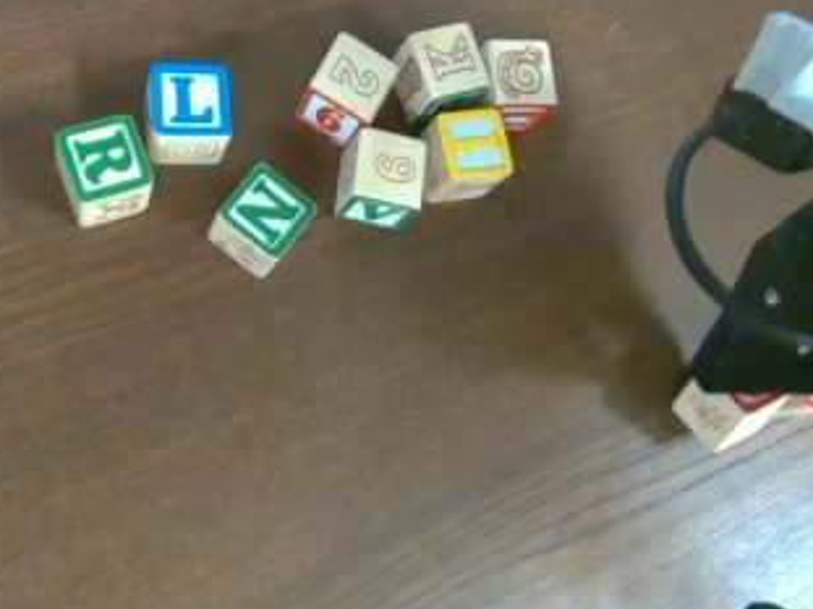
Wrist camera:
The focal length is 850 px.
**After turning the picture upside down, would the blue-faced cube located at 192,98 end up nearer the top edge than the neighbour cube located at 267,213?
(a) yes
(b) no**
b

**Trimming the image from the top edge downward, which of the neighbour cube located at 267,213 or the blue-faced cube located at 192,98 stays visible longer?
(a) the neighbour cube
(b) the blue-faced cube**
a

